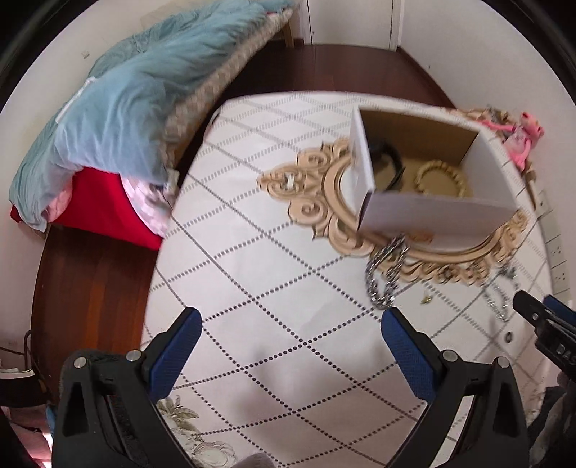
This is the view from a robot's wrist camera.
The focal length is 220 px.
From this vantage point, how far off is the surface at (x=417, y=152)? Give it in inches. No need to be exact. -> 9
What's the camera depth reading for the surface at (x=415, y=212)? Give it in inches. No need to be exact. -> 7
how far away is the surface at (x=432, y=198) from the camera in this shot
Give it in inches. No need to be exact. -> 6
Report the point-to-point distance between the surface at (x=274, y=113) and the surface at (x=417, y=152). Give it in inches. No need to be exact. -> 9
Estimate the camera's range to the surface at (x=280, y=133). Give it in inches. No need to be exact. -> 12
